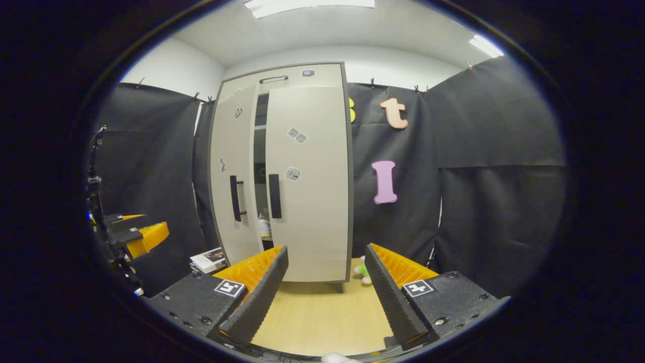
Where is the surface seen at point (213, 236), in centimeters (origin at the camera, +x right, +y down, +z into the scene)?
(-88.1, 46.6, 100.3)

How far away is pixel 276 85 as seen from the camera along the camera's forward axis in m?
0.464

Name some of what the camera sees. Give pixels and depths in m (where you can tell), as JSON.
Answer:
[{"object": "shoe cabinet", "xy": [282, 171], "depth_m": 0.458}, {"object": "table", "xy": [322, 312]}, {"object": "pale shoe", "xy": [264, 225], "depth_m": 0.530}, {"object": "small plush toy", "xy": [362, 271], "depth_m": 0.718}]

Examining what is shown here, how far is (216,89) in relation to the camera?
94.8cm

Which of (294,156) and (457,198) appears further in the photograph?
(457,198)

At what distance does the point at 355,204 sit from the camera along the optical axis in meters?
1.048

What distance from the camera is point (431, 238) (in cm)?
99.7

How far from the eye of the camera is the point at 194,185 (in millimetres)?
941

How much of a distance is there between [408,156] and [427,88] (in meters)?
0.751

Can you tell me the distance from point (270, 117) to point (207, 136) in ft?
2.860

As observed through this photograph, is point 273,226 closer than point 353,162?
Yes

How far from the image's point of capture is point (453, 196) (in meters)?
0.823

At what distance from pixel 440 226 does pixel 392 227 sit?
40.5 centimetres

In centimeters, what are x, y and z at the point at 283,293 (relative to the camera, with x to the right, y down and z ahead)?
(-18.3, 55.1, 55.0)

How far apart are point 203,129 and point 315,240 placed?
47.77 inches

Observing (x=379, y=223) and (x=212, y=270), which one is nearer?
(x=212, y=270)

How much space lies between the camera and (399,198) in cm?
101.6

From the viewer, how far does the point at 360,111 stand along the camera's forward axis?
1.019m
